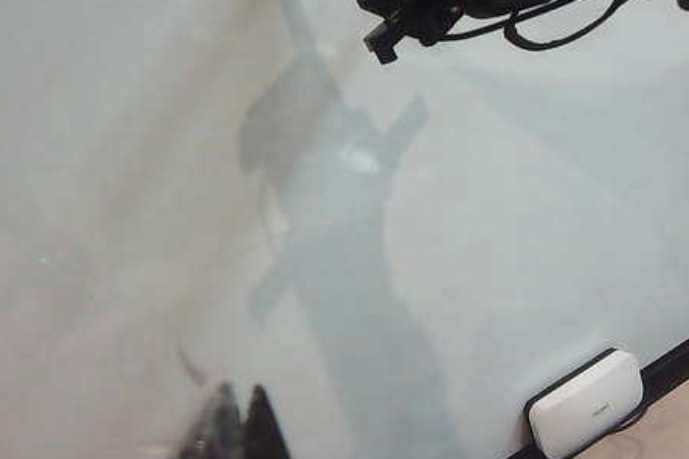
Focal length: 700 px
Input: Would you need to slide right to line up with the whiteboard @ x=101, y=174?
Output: No.
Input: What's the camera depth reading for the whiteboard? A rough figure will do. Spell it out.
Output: Fifty-one centimetres.
